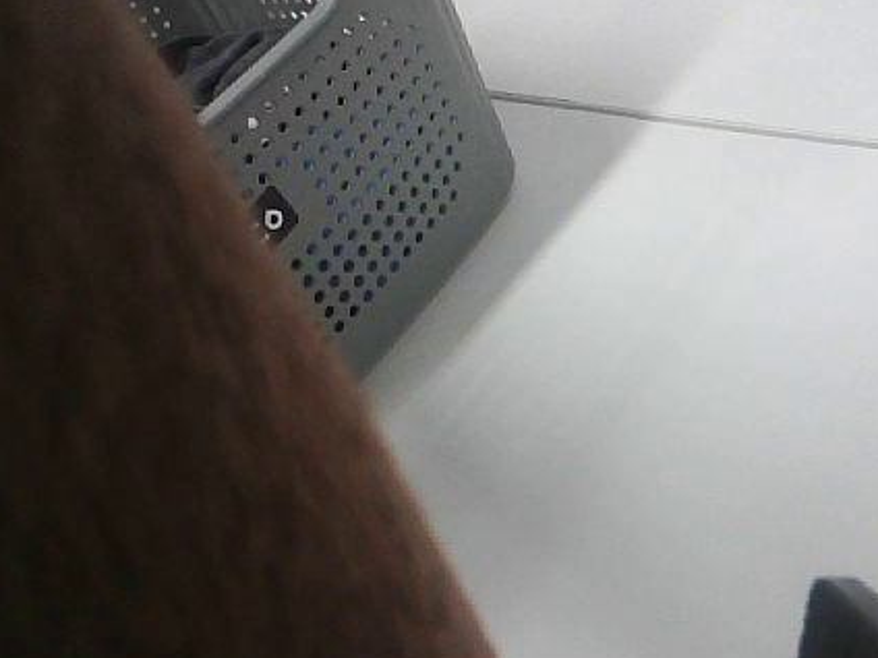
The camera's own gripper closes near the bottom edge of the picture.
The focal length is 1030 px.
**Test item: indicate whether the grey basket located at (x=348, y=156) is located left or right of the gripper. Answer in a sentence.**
That's left.

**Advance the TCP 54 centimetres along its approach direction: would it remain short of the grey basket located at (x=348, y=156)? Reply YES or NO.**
NO

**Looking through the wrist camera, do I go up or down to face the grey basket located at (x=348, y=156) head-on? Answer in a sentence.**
Shift up, then it points at the grey basket located at (x=348, y=156).

